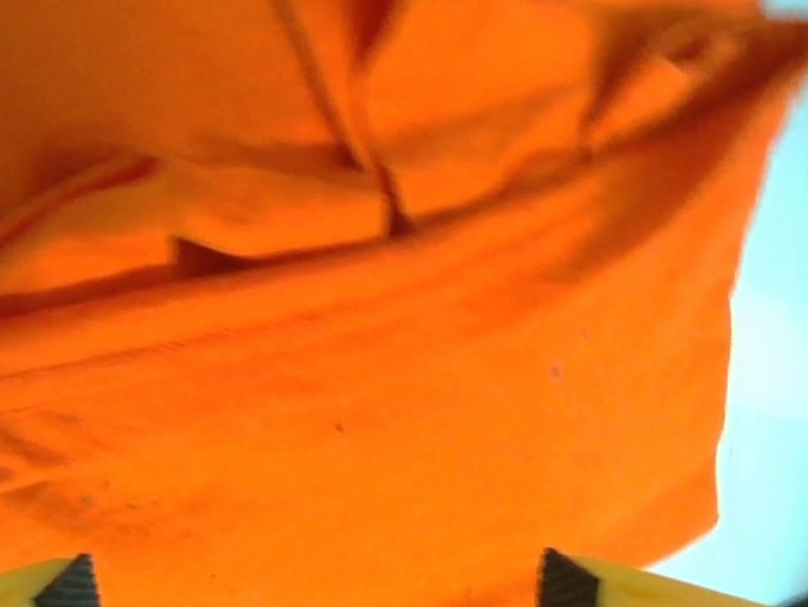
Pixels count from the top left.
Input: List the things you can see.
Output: A creased piece of fabric, a pale bluish-white surface, and two yellow and black gripper fingertips.
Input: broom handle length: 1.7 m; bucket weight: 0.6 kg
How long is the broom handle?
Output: The broom handle is 1.7 m long.
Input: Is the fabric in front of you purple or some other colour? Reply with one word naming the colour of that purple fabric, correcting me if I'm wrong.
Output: Orange
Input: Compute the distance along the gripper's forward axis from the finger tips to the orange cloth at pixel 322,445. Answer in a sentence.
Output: The along-axis distance from the fingertips to the orange cloth at pixel 322,445 works out to 8.4 cm.
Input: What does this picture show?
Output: It shows a close-up of wrinkled fabric lying on a pale surface, with the tips of your gripper at the bottom of the view.
